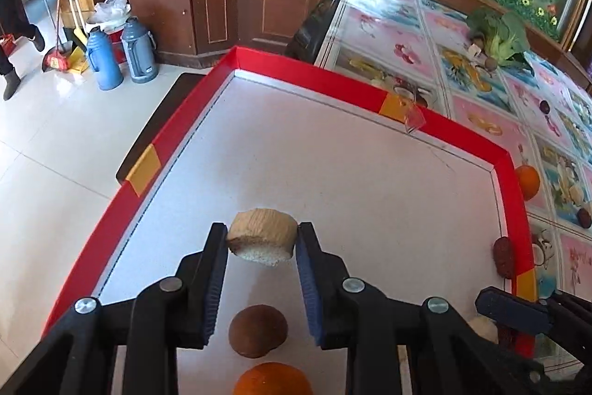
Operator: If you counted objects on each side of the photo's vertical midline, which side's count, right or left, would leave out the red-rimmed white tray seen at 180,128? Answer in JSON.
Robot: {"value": "right"}
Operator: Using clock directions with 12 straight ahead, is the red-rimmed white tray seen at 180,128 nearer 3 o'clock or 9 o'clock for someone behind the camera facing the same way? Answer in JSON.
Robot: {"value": "9 o'clock"}
